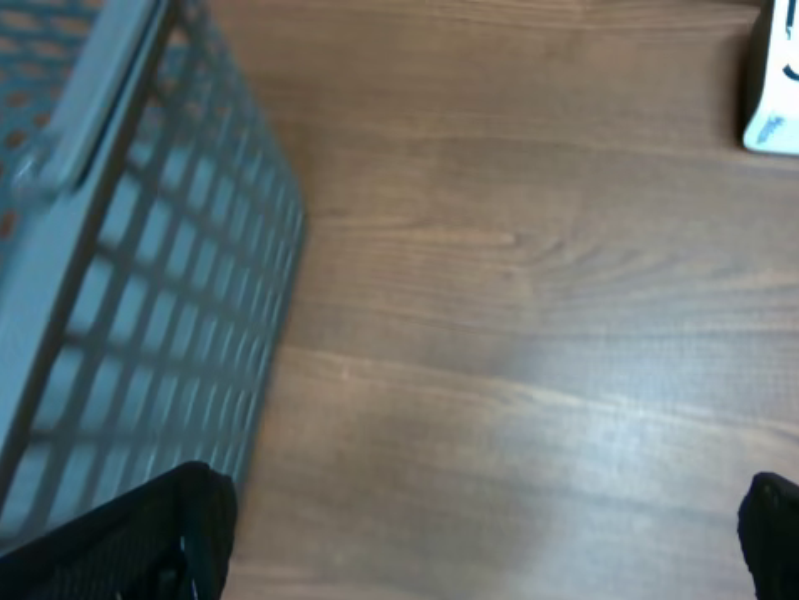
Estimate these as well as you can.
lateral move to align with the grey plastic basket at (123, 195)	left by 14 cm
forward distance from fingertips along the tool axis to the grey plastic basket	14 cm
